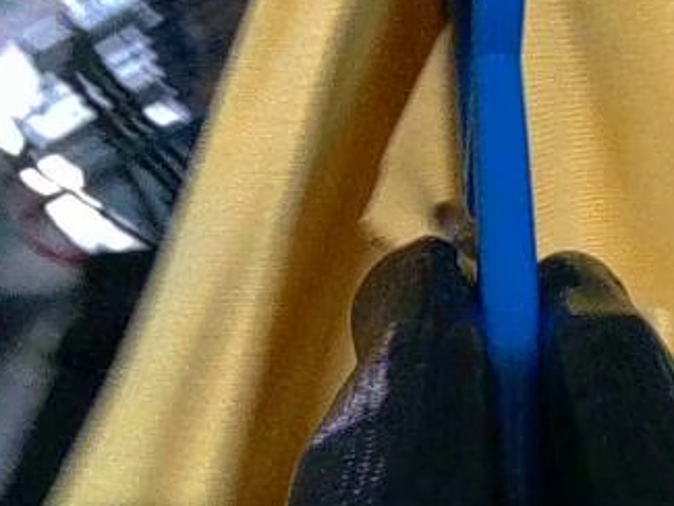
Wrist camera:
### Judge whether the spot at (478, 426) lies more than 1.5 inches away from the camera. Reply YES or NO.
YES

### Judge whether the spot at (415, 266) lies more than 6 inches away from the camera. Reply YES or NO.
NO

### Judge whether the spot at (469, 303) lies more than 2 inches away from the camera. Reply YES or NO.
YES

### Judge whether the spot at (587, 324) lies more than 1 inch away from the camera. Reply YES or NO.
YES

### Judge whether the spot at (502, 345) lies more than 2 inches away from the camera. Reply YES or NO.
YES

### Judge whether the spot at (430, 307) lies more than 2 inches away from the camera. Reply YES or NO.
YES

